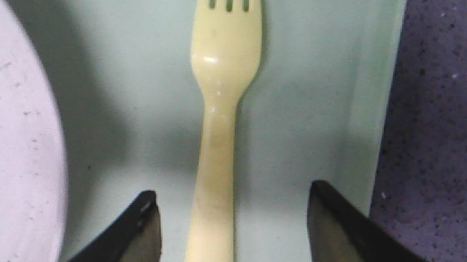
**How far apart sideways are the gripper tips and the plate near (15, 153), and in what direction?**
Probably 8.3 cm left.

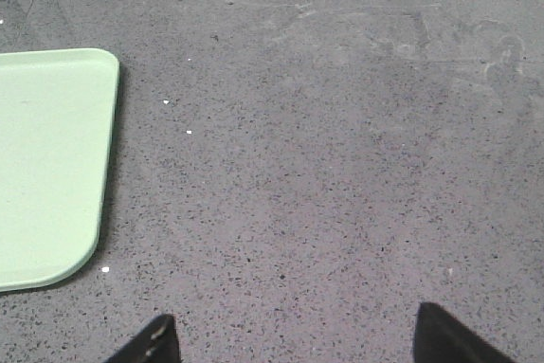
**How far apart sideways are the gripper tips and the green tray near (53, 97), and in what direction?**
Probably 22.2 cm left.

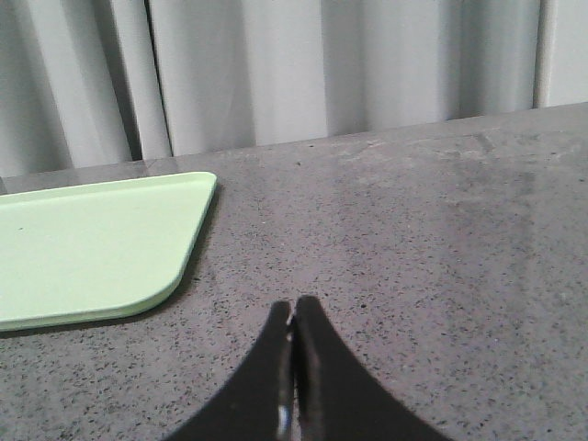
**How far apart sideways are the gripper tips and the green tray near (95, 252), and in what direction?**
Probably 17.1 cm left.

